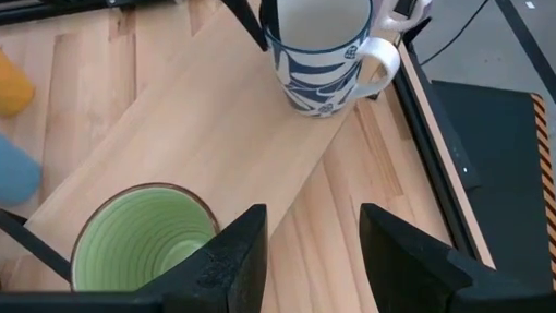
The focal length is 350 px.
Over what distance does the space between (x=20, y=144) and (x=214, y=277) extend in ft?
1.953

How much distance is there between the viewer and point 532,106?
1.502 metres

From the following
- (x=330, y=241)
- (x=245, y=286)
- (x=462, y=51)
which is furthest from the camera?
(x=462, y=51)

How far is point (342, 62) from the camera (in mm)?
269

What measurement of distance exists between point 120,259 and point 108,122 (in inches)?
13.97

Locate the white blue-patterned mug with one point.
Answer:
[313,46]

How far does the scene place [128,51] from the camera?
1.924ft

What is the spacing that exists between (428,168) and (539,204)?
1.187 m

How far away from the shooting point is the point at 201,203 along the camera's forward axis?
210 mm

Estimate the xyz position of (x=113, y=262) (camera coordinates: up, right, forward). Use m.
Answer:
(-0.069, -0.107, 0.231)

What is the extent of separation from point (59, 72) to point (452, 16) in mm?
1777

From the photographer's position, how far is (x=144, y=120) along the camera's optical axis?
14.16 inches

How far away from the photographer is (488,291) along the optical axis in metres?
0.057

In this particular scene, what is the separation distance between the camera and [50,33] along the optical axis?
608 millimetres

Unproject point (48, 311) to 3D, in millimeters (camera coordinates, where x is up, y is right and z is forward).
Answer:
(-15, -23, 35)

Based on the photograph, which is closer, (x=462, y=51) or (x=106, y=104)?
(x=106, y=104)

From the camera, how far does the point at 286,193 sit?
326 millimetres

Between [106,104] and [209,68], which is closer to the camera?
[209,68]
